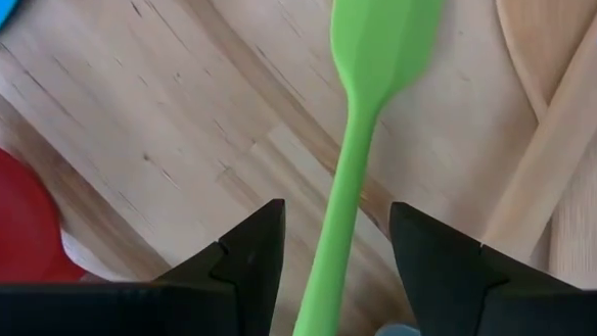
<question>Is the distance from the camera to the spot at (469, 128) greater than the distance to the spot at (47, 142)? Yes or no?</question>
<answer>no</answer>
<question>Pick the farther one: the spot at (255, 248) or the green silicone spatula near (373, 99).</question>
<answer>the green silicone spatula near (373, 99)</answer>
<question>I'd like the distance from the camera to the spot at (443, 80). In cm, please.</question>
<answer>12.9 cm</answer>
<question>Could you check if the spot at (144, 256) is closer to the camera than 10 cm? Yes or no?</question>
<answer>no</answer>
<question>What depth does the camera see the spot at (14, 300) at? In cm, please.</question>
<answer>3.6 cm</answer>
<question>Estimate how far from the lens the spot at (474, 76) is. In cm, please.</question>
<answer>12.7 cm</answer>
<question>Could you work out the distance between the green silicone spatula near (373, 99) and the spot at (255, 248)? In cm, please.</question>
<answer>7.7 cm</answer>
